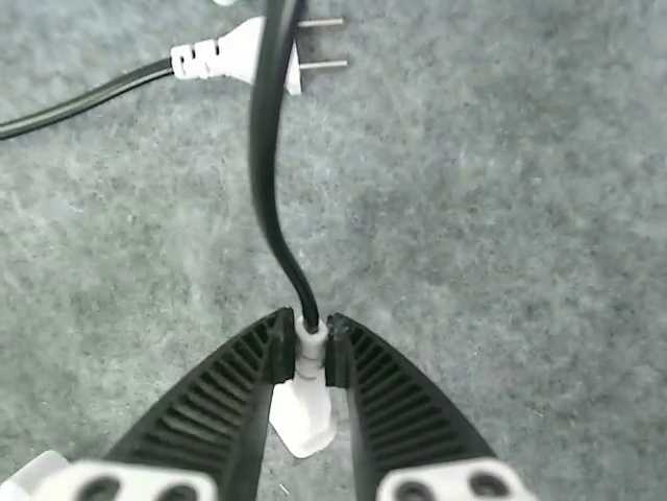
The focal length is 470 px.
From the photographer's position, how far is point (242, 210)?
0.158 meters

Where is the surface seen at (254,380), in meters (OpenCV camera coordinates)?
(-0.016, 0.029, 0.102)

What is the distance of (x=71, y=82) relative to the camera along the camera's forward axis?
16.3 centimetres

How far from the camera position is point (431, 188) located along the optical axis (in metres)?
0.153

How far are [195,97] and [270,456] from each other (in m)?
0.126

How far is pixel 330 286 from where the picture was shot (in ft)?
0.512

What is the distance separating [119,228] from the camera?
6.51 inches

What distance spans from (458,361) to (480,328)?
0.044 ft

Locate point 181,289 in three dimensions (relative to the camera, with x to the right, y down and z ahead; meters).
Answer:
(-0.051, 0.015, 0.163)

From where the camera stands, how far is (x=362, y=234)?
0.155 meters

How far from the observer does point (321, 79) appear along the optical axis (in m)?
0.155

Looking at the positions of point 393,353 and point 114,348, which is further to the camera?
point 114,348

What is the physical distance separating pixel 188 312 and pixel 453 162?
10.1 centimetres

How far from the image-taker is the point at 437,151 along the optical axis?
0.153 m

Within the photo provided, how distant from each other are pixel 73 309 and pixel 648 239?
19.4cm
